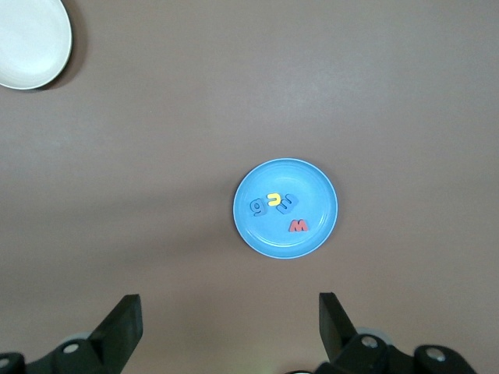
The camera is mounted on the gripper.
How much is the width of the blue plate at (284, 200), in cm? ~19.7 cm
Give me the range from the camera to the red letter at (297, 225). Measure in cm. ~59.4 cm
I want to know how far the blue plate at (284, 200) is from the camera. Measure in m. ~0.585 m
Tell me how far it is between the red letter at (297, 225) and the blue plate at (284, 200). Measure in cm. ~5.6 cm
